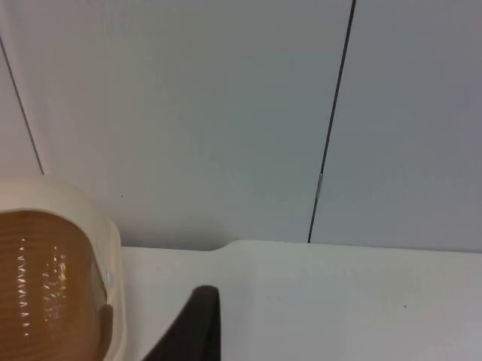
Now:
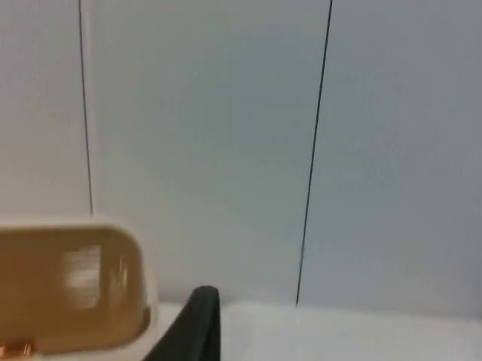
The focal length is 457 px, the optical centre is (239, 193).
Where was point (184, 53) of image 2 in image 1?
out of view
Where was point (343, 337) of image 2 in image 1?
[362, 290]
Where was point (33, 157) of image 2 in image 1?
out of view
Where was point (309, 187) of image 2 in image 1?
[333, 109]
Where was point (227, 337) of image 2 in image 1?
[221, 294]
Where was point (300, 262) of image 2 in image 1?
[313, 199]
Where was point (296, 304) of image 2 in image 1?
[305, 242]
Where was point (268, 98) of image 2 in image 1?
out of view
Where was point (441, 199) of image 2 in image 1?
out of view
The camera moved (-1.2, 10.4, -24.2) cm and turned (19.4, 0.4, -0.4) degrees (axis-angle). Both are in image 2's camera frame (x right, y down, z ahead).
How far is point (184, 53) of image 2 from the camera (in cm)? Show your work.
Same point in image 1: out of view, so can't triangulate
Depth: about 74.5 cm
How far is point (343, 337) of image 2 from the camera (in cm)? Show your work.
Same point in image 1: (362, 290)
Lens distortion: small
With the camera's turn undone = (362, 290) rotated by (-19.4, -0.4, 0.4) degrees = (375, 472)
Shift in y = 472 - 337 = 135 px
Pixels from centre = 472 - 193 = 279 px
Depth = (focal length * move down - pixels from centre * move ahead) / shift = (457 * 10.4 - 279 * (-24.2)) / 135 = (4752.8 - (-6751.8)) / 135 = 11504.6 / 135 = 85.2 cm
